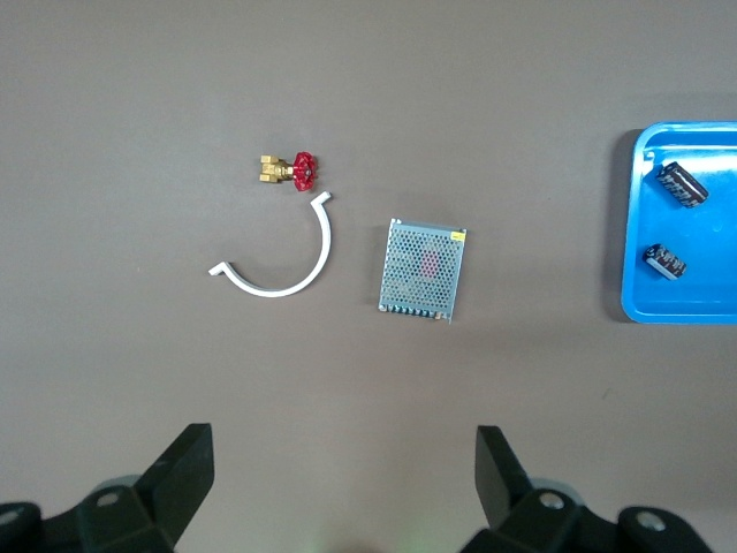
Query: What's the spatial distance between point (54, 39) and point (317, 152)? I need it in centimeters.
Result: roughly 38.5 cm
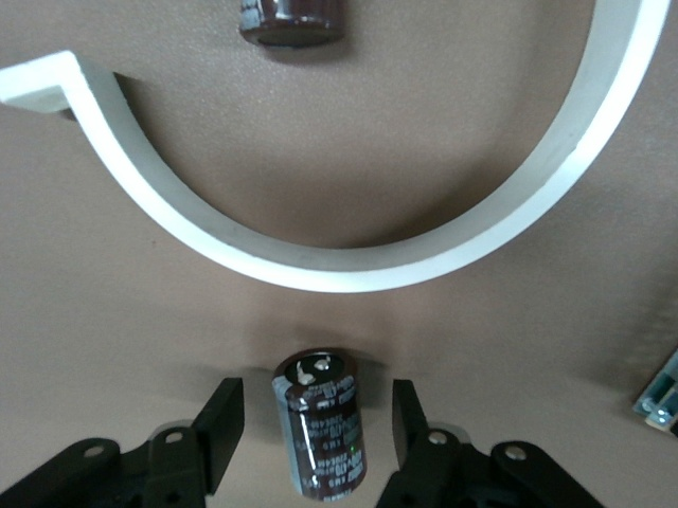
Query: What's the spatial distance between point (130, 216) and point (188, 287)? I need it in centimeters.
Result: roughly 3.2 cm
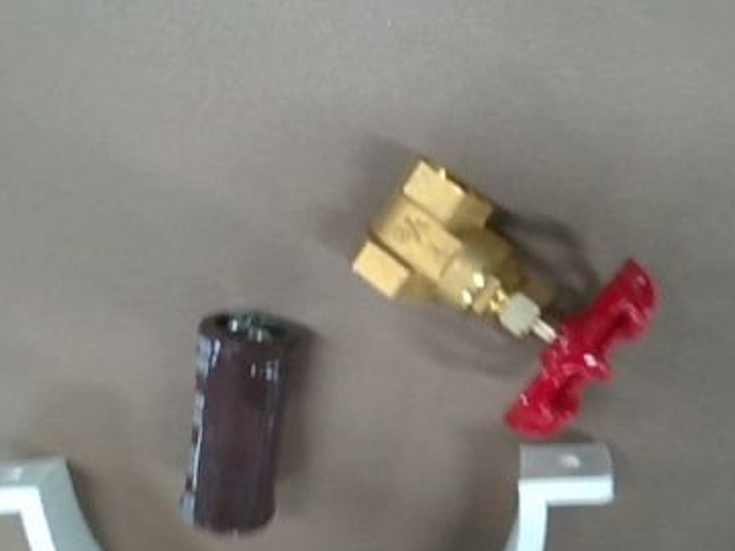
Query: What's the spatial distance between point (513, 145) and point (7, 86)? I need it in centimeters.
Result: roughly 14.8 cm
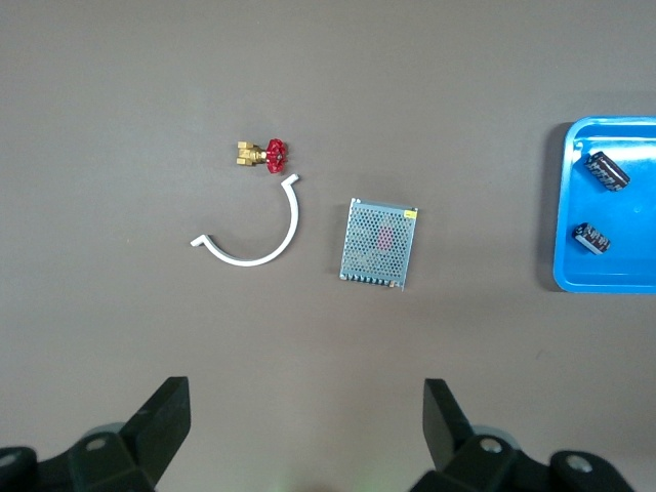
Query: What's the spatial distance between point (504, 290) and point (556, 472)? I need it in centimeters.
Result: roughly 59.5 cm
